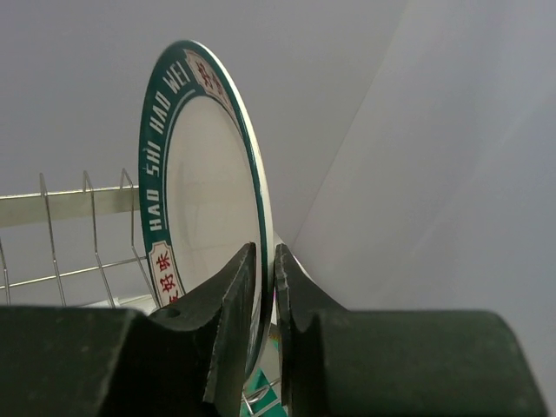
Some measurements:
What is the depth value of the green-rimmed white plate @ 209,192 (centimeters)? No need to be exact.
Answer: 22
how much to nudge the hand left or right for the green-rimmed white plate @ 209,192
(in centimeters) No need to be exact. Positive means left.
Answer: +4
